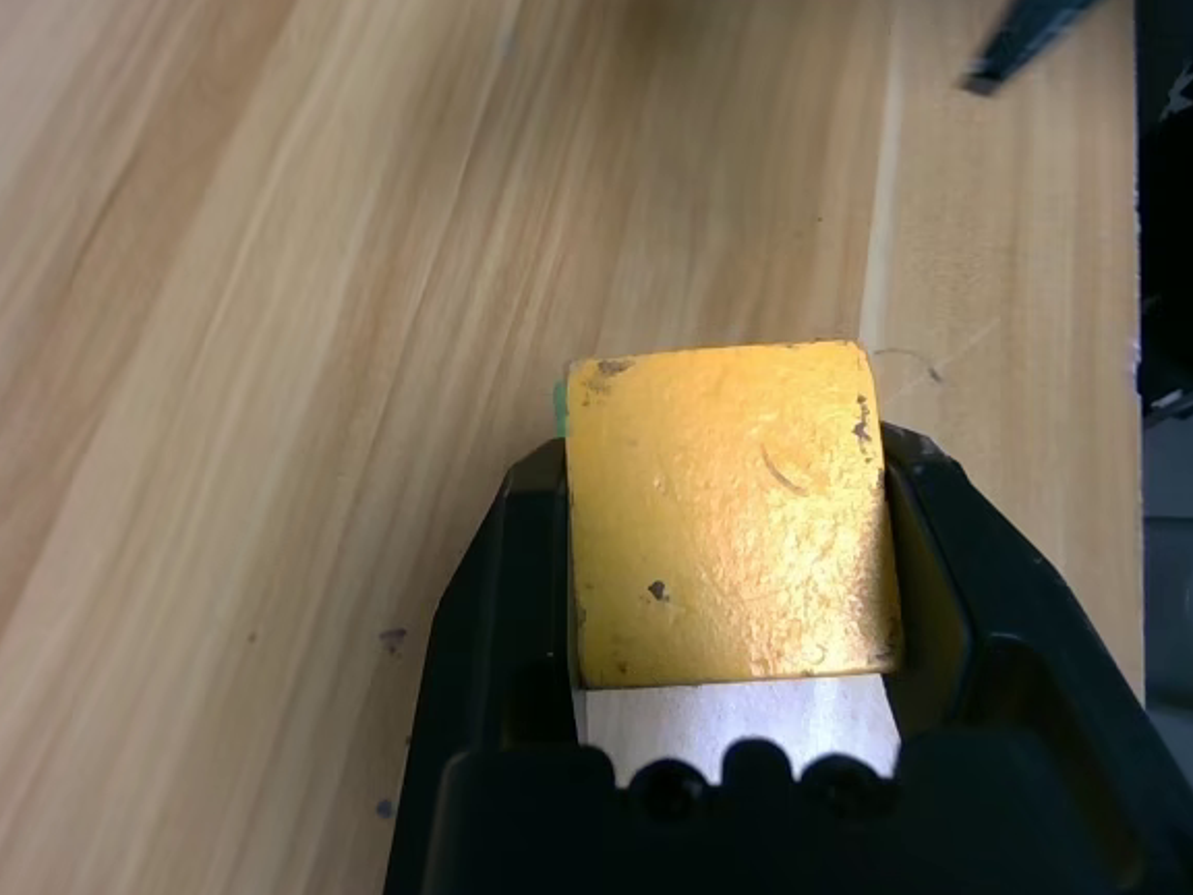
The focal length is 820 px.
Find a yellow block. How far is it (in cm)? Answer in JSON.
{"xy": [730, 514], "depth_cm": 11.0}
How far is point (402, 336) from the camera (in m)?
0.250
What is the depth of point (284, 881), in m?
0.201
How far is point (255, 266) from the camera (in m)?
0.252
